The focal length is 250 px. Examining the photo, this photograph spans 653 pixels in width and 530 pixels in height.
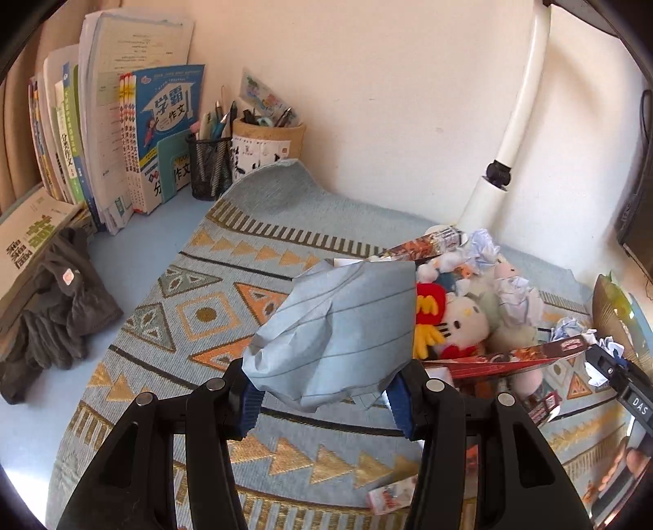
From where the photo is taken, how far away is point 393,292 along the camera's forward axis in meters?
0.08

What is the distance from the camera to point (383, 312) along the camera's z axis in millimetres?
76

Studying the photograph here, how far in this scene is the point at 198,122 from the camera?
28.8cm

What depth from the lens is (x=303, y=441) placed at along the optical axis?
133 millimetres

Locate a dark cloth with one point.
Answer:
[57,318]

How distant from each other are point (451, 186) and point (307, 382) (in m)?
0.36

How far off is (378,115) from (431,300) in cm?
26.3

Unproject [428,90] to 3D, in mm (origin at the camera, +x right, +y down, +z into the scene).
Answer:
(141, -243, 250)

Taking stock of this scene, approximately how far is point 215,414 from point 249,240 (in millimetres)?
229

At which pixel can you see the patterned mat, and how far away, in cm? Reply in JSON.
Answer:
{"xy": [196, 314], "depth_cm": 19.1}

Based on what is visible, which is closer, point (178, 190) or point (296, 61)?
point (296, 61)

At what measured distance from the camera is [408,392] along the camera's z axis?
0.249ft

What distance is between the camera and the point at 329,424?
0.473 ft

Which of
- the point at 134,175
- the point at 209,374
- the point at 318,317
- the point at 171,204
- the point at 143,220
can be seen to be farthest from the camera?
the point at 171,204

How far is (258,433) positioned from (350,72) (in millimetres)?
398

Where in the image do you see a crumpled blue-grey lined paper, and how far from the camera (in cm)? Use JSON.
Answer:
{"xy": [339, 326], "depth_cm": 7.5}

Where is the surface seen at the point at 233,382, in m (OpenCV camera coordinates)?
(-0.032, 0.040, 0.079)

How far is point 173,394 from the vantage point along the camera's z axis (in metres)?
0.14

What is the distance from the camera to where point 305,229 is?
0.996ft

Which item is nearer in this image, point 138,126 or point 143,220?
point 138,126
